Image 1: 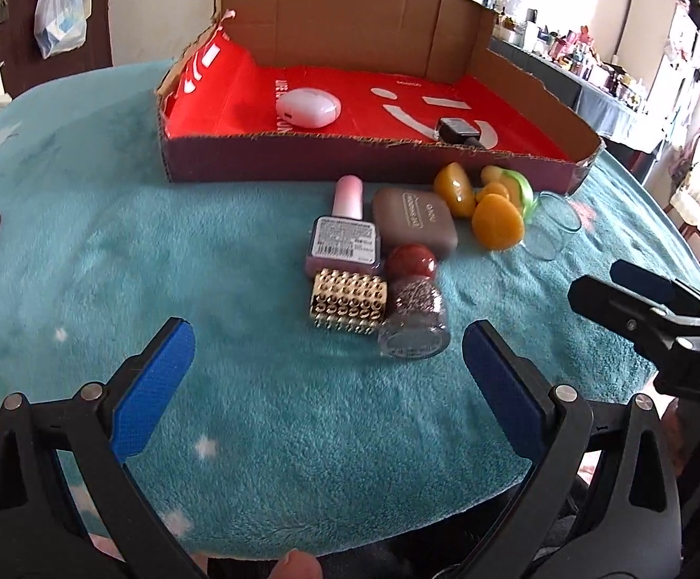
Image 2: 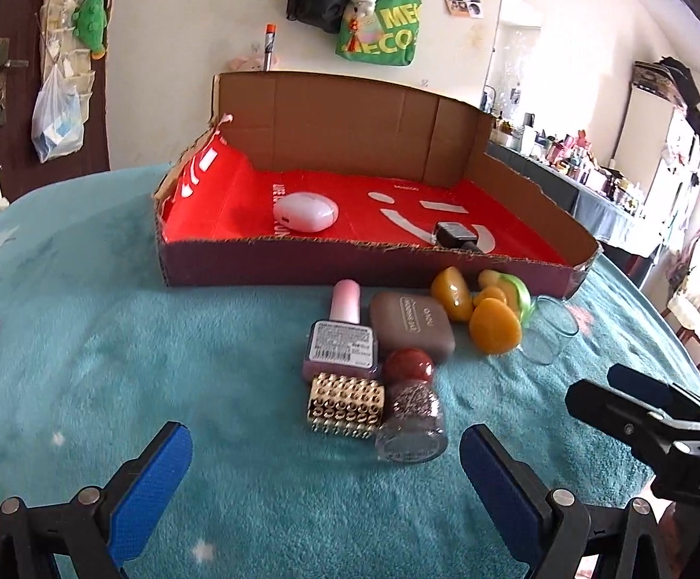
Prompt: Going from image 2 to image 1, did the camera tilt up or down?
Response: Down.

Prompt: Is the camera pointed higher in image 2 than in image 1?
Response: Yes.

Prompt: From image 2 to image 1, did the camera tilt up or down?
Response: Down.

